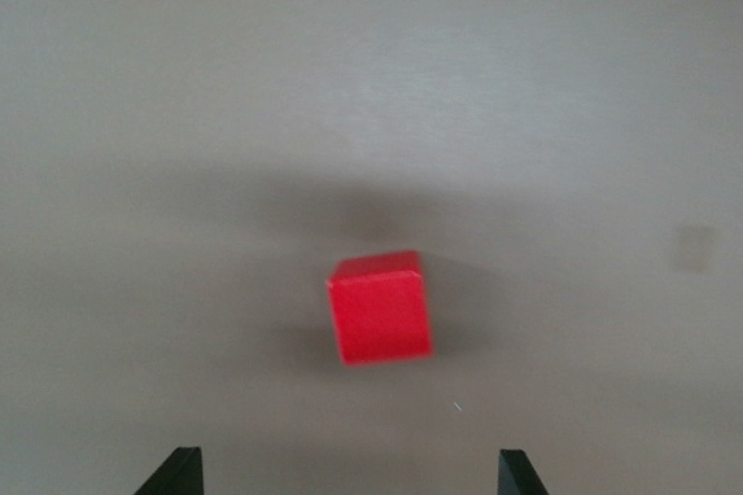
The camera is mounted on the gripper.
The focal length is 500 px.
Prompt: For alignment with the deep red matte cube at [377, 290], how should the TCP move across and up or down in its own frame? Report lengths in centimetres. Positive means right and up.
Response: 0.7, 4.4

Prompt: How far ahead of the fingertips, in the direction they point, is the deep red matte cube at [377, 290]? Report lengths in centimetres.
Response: 9.3

